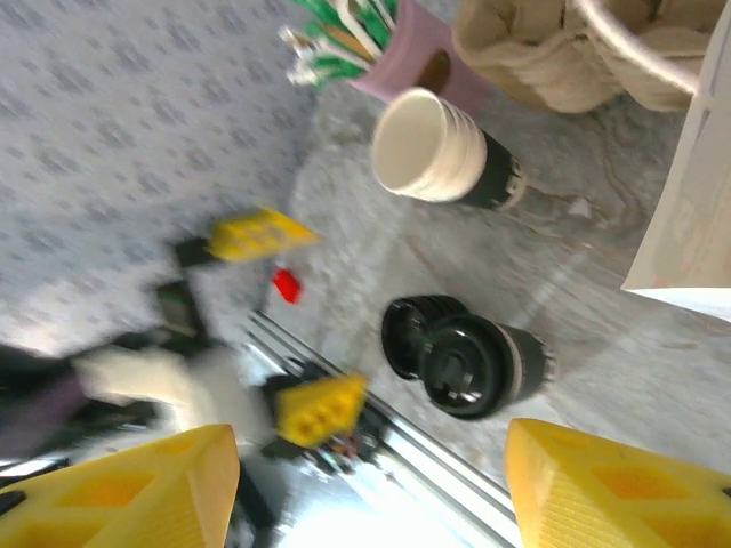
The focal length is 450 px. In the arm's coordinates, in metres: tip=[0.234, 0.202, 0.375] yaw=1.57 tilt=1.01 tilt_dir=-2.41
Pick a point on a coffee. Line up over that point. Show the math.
Coffee: at (474, 365)
Where the gripper would land: (723, 393)
Offset right in the image ≈ -0.135 m
Offset up in the image ≈ 0.025 m
Image right, in the arm's axes = (cos(yaw), sin(yaw)) = (cos(1.57), sin(1.57)) = (0.001, 1.000)
Image up, in the arm's axes = (-sin(yaw), cos(yaw)) = (-1.000, 0.001)
Move = offset right × image right + offset up × image up = -0.135 × (0.001, 1.000) + 0.025 × (-1.000, 0.001) = (-0.025, -0.135) m
Goal = tip + move = (0.234, 0.202) + (-0.025, -0.135) = (0.209, 0.067) m
Length of the move = √((-0.025)² + (-0.135)²) = 0.137 m
Lined up to begin with (within 0.02 m)? 0.137 ≥ 0.02, so no
